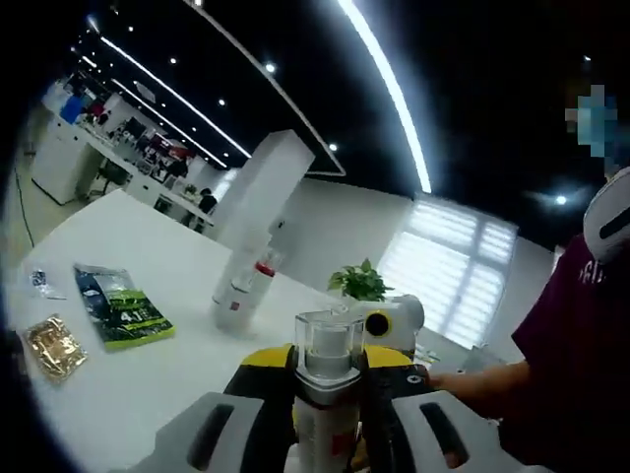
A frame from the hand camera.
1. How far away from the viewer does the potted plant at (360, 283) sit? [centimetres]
122.5 centimetres
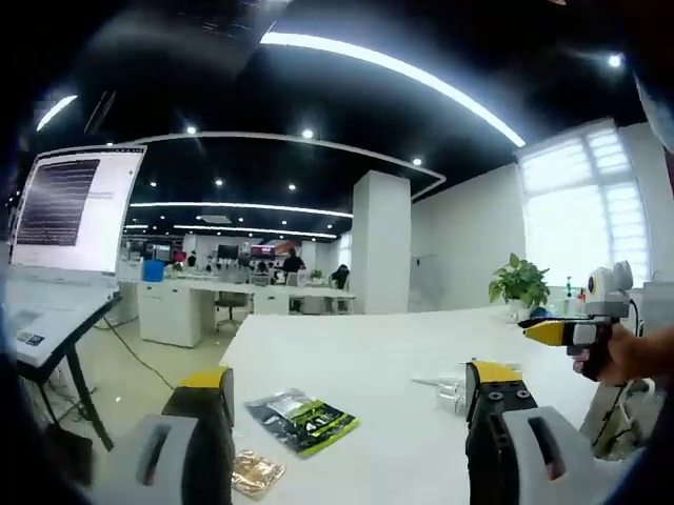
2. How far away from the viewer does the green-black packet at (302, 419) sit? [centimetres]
27.4 centimetres
